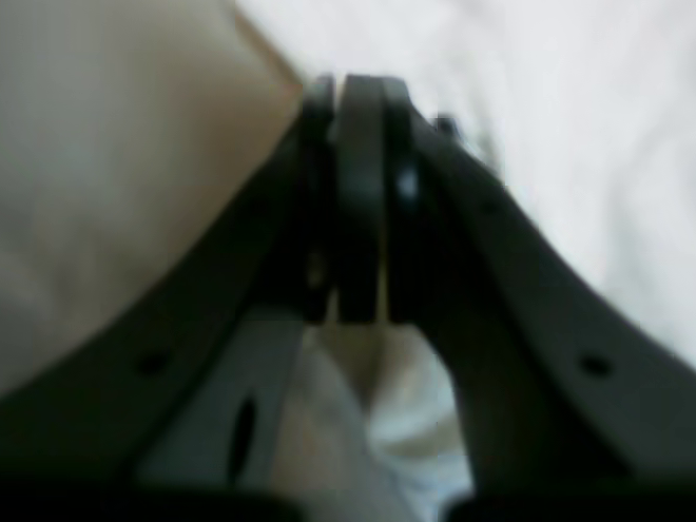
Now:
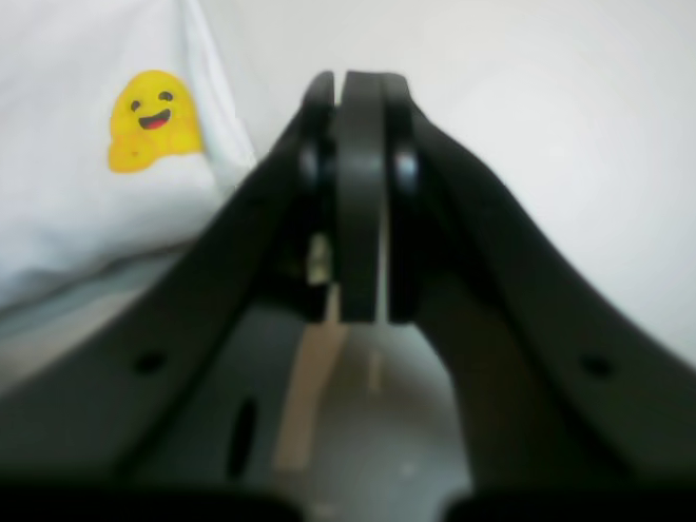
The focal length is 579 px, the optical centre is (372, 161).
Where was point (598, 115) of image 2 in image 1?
out of view
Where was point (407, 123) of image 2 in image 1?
on the gripper
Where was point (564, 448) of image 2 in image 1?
on the gripper
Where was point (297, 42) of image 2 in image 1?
out of view
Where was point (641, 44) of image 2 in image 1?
out of view
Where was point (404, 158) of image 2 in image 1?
on the gripper
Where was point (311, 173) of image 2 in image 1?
on the gripper
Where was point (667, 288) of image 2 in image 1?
out of view
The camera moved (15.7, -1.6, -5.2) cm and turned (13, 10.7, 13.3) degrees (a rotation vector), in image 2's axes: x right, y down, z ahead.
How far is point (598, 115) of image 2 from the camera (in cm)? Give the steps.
Match in image 1: out of view, so can't triangulate
Depth ≈ 22.6 cm
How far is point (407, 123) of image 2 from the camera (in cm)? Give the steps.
Match in image 1: it moves with the camera, so can't triangulate
Depth ≈ 10.1 cm
